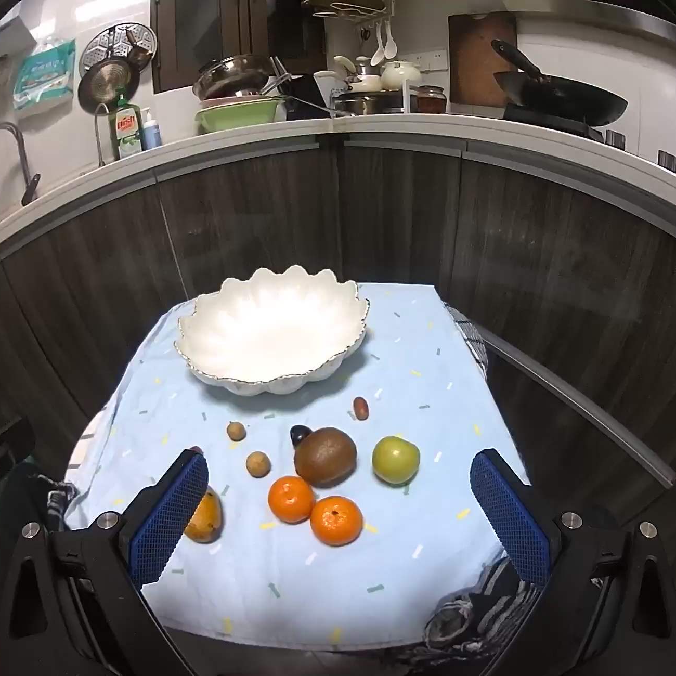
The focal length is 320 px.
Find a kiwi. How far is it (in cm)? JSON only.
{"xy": [326, 454], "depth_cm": 29.2}
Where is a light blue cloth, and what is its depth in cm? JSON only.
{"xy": [269, 585], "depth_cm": 22.7}
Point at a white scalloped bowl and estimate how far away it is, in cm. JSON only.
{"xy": [271, 332], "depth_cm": 51.3}
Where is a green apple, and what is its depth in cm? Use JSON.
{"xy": [395, 458], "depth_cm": 28.7}
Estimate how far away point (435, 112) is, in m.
0.81
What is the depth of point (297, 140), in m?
0.63
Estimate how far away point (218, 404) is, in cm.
40.5
